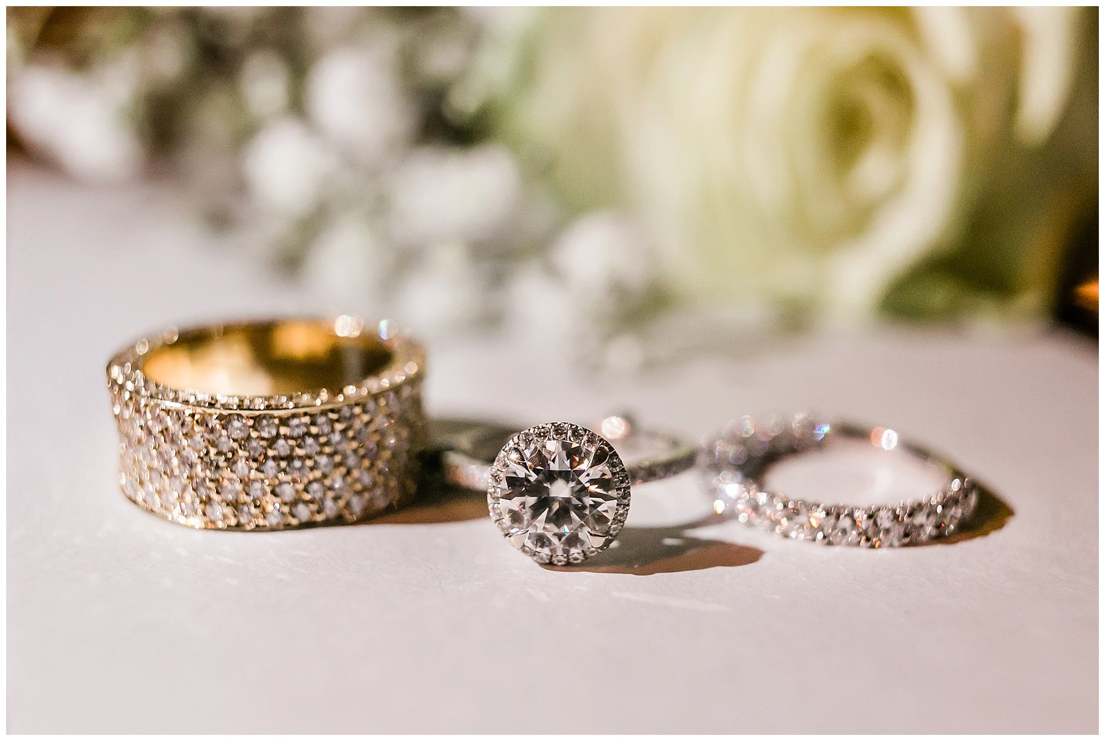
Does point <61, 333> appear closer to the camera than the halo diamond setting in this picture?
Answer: No.
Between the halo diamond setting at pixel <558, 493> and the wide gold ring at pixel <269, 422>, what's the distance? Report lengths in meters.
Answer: 0.02m.
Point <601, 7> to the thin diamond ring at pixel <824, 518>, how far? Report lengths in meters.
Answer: 0.07m.
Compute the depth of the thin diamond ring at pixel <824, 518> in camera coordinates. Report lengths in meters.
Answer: 0.10m.
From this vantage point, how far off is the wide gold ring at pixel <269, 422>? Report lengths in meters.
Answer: 0.10m.
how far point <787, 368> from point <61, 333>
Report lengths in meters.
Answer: 0.07m.
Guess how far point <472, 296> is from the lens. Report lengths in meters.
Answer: 0.15m.
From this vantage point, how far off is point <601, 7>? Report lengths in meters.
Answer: 0.14m.
